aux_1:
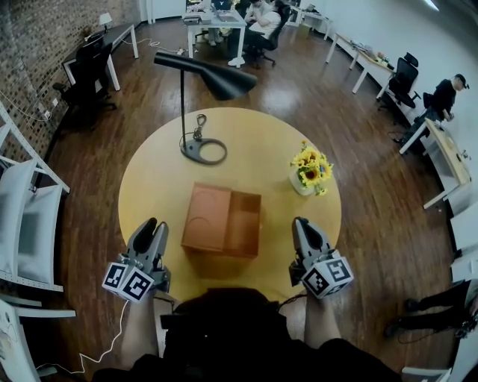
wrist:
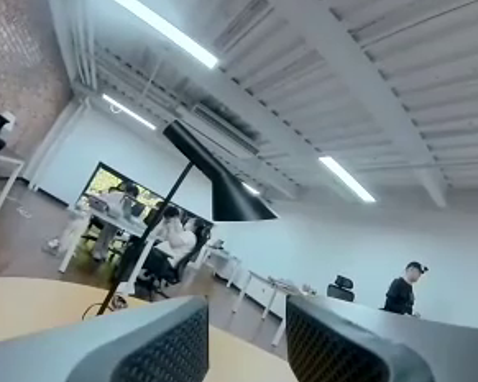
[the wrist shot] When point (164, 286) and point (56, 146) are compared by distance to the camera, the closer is point (164, 286).
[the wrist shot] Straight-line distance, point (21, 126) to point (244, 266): 510 cm.
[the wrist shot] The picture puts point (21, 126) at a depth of 317 cm.
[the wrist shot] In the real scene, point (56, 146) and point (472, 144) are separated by 677 cm, point to point.
